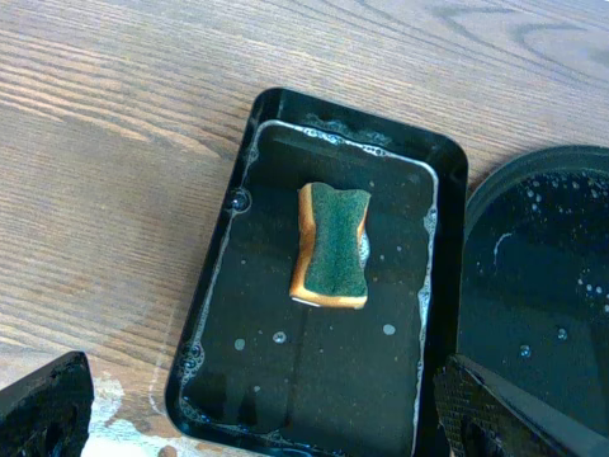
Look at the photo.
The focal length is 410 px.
Q1. Find: distance between gripper tips and the round tray seen at x=567, y=319. [mm]
A1. About 359 millimeters.

Q2. tcp to the wet rectangular tray seen at x=263, y=370 along the approach axis, how far
[mm]
A2. About 150 millimeters.

Q3. How far should the hand move laterally to line up with the green-topped orange sponge seen at x=333, y=248, in mm?
A3. 50 millimeters to the right.

Q4. how far do I still have to push forward to be even with the green-topped orange sponge seen at x=333, y=248
[mm]
A4. About 198 millimeters.

